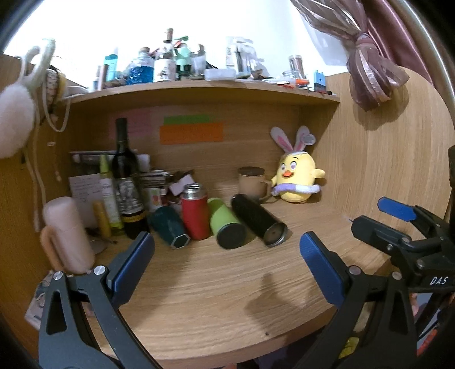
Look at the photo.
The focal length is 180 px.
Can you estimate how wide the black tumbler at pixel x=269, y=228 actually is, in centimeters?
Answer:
Maybe 5.9 cm.
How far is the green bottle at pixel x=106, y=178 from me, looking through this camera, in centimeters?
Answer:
Roughly 35.2 cm from the viewpoint.
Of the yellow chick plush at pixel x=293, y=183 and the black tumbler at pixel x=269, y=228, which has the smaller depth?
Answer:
The black tumbler is nearer.
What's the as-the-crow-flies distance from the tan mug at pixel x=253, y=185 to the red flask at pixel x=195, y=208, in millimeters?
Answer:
About 243 mm, straight-line.
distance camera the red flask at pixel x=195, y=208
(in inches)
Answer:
Maybe 14.7 in.
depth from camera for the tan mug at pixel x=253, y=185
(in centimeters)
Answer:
55.5 cm, roughly.
